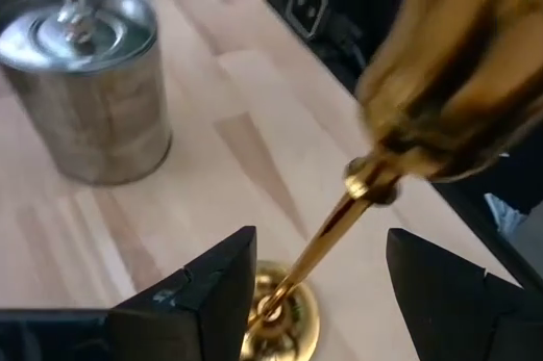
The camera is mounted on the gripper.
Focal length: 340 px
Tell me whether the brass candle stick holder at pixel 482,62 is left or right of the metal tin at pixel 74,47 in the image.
right
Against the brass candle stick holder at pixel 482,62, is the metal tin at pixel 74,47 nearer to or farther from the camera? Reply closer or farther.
farther
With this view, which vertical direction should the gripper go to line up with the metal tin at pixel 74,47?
up
